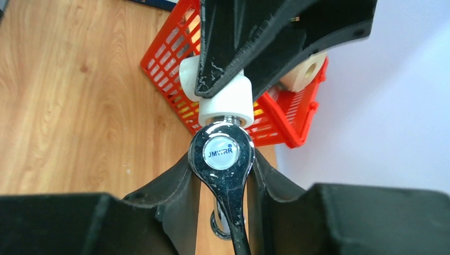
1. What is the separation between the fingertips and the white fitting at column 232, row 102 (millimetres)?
36
